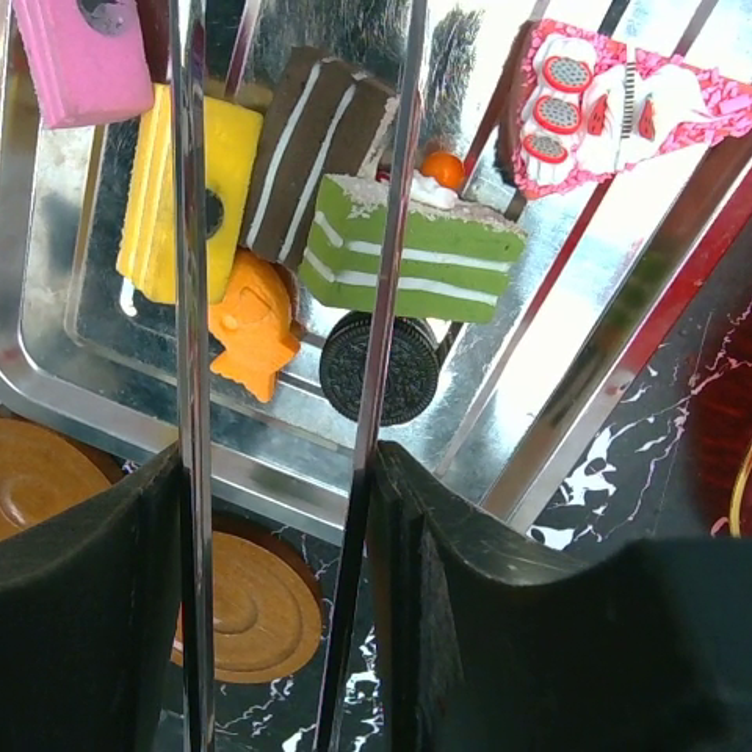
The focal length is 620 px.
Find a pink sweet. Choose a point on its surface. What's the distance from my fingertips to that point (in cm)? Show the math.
Where the fingertips would meet: at (280, 451), depth ≈ 14.9 cm
Pink sweet: at (82, 43), depth ≈ 17.6 cm
Ahead = object depth - fingertip depth = 17.6 - 14.9 = 2.7 cm
Right of the fingertips ≈ -5.9 cm
Down from the fingertips ≈ -11.5 cm
Distance = √(ahead² + right² + down²) = √(2.7² + (-5.9)² + (-11.5)²) = 13.2 cm
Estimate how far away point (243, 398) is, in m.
0.27
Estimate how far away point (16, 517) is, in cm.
32.1
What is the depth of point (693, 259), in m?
0.20
